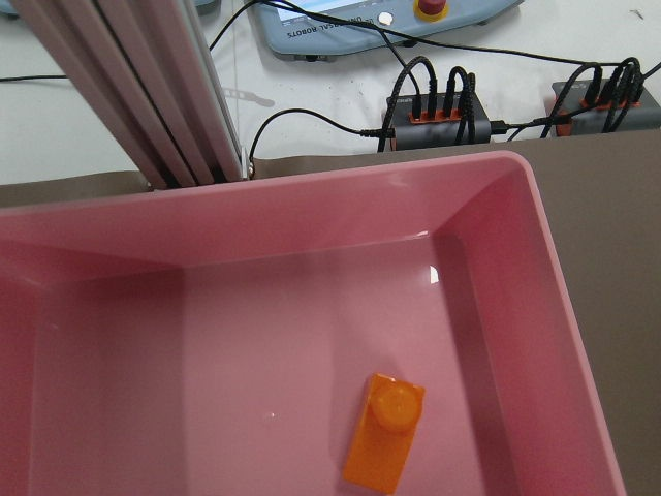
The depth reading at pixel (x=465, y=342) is 32.3 cm.
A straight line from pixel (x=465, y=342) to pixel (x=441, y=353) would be 1.8 cm long.
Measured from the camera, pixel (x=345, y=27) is 50.4 cm away.
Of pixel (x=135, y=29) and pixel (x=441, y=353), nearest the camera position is pixel (x=135, y=29).
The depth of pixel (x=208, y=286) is 33.3 cm.
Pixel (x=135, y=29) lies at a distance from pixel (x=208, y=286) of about 18.0 cm.
